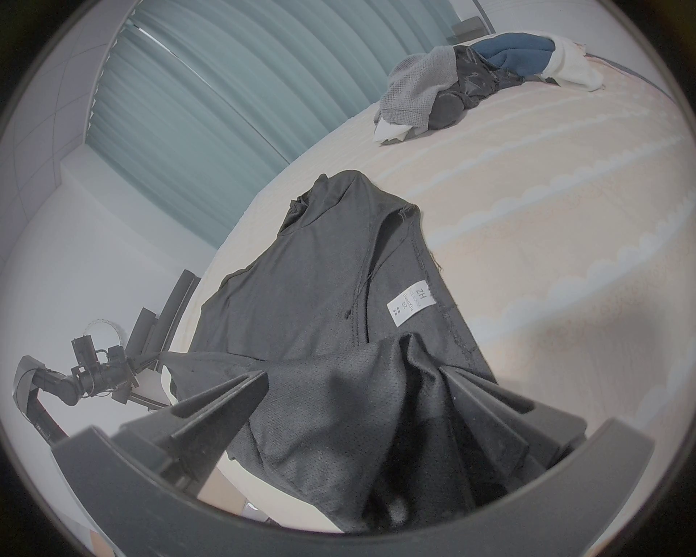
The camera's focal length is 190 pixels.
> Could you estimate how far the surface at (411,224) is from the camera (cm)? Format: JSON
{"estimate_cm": 15.1}
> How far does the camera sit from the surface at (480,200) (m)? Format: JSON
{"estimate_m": 0.125}
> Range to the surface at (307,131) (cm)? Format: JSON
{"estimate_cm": 117.1}
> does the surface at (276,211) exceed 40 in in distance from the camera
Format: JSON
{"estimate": false}
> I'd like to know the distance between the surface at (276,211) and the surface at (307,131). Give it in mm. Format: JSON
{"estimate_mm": 1149}
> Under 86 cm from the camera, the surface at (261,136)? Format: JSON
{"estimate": false}
